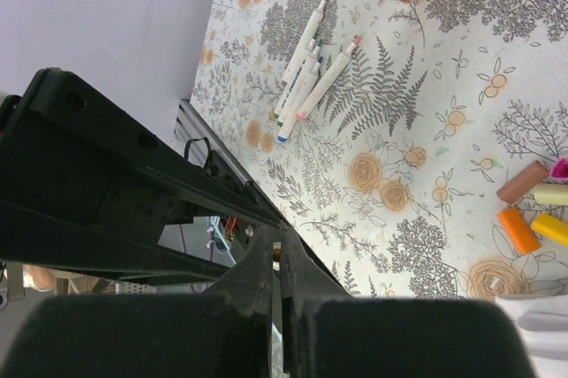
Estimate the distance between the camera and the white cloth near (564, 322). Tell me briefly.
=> Around 18.9 centimeters.
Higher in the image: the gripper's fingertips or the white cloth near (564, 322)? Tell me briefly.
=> The gripper's fingertips are higher in the image.
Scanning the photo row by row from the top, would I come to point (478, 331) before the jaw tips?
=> No.
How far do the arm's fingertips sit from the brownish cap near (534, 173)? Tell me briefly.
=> 17.9 centimeters away.
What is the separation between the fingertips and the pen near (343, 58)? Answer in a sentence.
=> I'd put it at 25.4 centimeters.
